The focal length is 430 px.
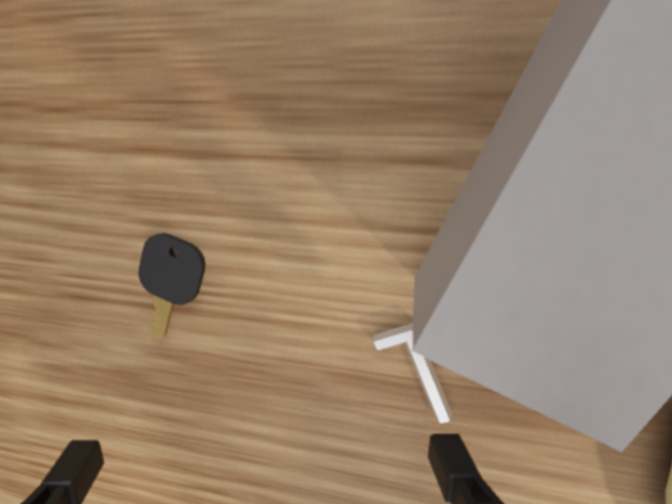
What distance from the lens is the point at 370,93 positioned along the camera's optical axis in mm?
140

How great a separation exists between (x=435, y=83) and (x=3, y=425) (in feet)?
0.831

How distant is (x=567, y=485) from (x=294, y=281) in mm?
122

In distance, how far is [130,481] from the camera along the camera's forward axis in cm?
19.5

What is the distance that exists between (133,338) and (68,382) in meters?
0.047

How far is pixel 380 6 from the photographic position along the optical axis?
135 millimetres

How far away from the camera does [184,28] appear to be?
5.75 inches

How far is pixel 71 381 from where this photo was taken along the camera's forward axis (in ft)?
0.617

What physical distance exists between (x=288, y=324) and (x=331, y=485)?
73 millimetres

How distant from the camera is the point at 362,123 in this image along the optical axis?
0.143 m

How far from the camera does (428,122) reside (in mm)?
139

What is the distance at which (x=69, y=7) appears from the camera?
0.151 meters

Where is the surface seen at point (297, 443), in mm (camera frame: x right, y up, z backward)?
(-16, -80, -173)

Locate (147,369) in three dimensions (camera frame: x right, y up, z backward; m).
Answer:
(-0.082, -0.051, -0.179)

